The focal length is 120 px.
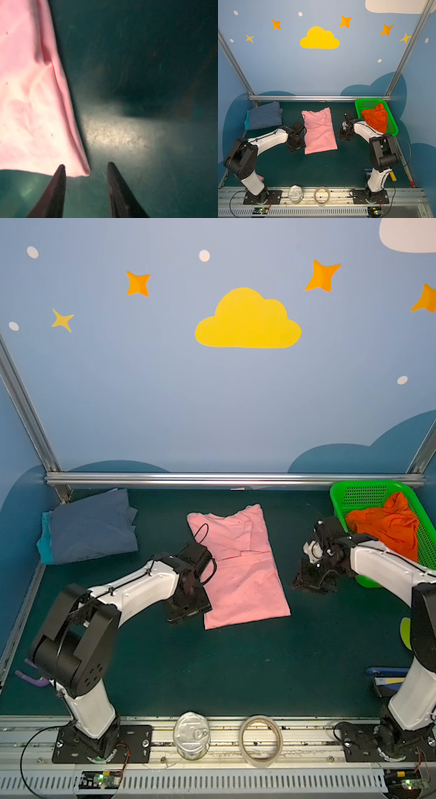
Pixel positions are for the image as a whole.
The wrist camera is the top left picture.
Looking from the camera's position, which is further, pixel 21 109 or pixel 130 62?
pixel 21 109

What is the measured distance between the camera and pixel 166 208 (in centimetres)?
15.5

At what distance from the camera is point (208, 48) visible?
0.100m

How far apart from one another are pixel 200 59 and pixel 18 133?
20.2 cm

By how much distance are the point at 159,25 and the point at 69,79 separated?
0.087 metres

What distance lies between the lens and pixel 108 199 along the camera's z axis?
169mm

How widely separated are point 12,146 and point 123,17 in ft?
0.669

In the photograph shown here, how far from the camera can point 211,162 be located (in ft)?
0.419

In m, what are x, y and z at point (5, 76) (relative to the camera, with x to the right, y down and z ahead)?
(-0.111, -0.033, 0.110)

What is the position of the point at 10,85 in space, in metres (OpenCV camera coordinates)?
(-0.108, -0.024, 0.114)

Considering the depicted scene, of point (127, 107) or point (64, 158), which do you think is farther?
point (64, 158)

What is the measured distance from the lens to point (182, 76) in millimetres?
108

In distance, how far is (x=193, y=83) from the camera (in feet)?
0.358

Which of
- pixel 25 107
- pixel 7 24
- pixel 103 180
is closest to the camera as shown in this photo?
pixel 7 24

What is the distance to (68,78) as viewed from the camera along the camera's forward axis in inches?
4.86

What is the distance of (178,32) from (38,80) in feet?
0.413

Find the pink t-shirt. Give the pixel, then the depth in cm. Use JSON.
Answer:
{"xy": [7, 90], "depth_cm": 11.8}

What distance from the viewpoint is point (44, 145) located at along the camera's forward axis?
0.147m
